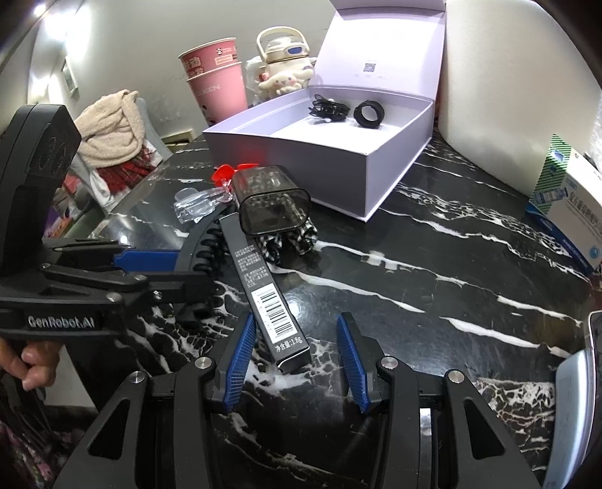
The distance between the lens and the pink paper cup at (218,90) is 24.6 centimetres.
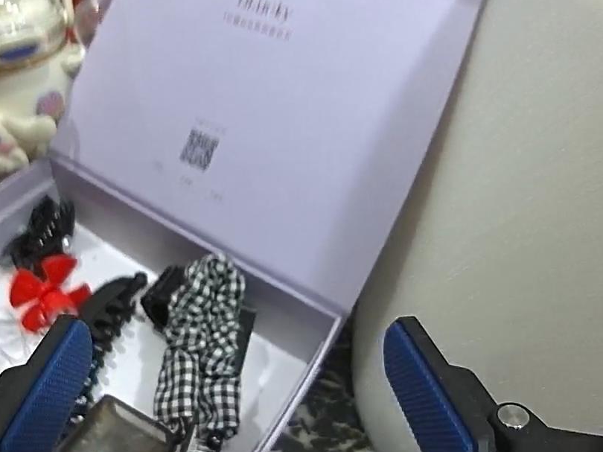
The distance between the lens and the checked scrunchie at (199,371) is 20.3 centimetres.
